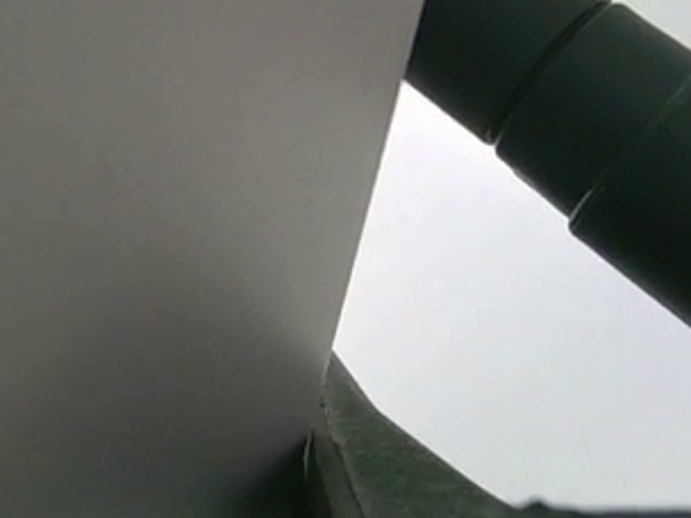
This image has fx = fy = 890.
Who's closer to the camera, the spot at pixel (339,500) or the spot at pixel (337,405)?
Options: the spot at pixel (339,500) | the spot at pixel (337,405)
the spot at pixel (339,500)
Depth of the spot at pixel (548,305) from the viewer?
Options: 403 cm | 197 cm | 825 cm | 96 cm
96 cm
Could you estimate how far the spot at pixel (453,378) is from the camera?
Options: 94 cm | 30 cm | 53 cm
94 cm
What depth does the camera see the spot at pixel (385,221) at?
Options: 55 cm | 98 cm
98 cm
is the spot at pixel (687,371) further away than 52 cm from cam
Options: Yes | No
Yes
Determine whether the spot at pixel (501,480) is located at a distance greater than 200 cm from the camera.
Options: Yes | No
No
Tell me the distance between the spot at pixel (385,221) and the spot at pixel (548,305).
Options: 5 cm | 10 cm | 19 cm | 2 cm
19 cm
